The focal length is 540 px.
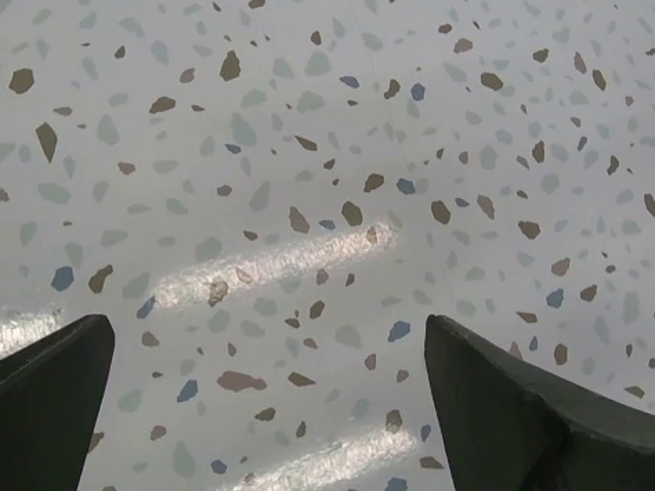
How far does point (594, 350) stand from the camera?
42.5 centimetres

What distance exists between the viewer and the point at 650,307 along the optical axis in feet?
1.477

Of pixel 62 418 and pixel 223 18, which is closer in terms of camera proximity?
pixel 62 418

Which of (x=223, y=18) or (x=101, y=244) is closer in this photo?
(x=101, y=244)

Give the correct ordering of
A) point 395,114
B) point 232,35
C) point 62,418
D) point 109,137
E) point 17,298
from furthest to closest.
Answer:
point 395,114 > point 232,35 > point 109,137 > point 17,298 > point 62,418

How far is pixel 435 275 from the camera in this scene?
398 mm

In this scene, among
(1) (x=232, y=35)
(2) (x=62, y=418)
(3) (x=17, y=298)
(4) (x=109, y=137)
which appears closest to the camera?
(2) (x=62, y=418)

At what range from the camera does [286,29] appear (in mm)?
406

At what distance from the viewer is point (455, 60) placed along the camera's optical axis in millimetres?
446

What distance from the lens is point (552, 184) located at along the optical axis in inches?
17.62

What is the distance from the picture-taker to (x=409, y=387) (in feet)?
1.225

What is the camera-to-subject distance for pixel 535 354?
408 mm

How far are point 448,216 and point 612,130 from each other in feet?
0.622

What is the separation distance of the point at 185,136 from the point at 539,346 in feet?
0.984

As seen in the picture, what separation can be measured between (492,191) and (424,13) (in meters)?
0.159

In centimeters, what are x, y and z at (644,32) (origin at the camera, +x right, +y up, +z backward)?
(30.0, 20.2, -52.0)

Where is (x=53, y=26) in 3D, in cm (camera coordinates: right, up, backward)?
(-18.7, 14.9, -35.2)

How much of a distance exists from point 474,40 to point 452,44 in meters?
0.023

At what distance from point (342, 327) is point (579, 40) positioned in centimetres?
34.7

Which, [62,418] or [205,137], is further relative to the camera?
[205,137]

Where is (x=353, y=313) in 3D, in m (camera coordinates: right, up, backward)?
(0.017, -0.046, -0.373)

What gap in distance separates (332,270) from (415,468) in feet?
0.467

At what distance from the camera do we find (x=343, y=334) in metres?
0.367
